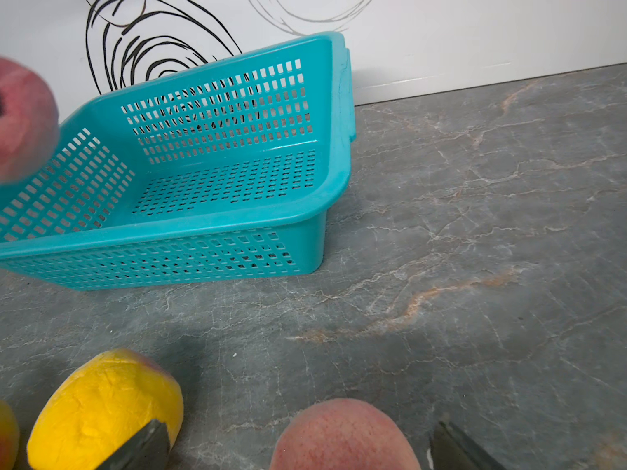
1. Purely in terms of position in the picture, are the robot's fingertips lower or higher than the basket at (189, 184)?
lower
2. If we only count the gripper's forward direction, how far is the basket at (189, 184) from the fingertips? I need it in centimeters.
31.2 cm
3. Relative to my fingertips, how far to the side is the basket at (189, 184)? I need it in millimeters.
160 mm to the left
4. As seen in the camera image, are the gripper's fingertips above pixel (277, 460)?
yes
